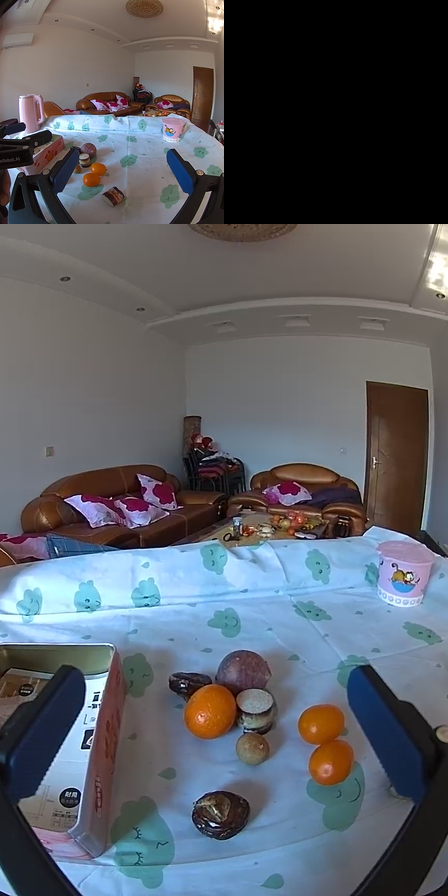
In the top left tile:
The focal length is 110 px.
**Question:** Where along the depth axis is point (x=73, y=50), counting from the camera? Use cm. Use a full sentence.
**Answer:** Point (x=73, y=50) appears at a camera distance of 239 cm.

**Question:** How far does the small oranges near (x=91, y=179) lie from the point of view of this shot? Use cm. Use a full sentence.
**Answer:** Measured from the camera, the small oranges near (x=91, y=179) is 19 cm away.

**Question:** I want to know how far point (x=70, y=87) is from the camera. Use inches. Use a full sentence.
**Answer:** The distance from the camera to point (x=70, y=87) is 100 in.

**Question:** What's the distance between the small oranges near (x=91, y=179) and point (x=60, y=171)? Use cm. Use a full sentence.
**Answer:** The straight-line distance between the small oranges near (x=91, y=179) and point (x=60, y=171) is 15 cm.

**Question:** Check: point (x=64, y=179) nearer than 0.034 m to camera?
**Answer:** No

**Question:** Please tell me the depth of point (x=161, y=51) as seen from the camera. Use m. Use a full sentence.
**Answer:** The camera is separated from point (x=161, y=51) by 3.62 m.

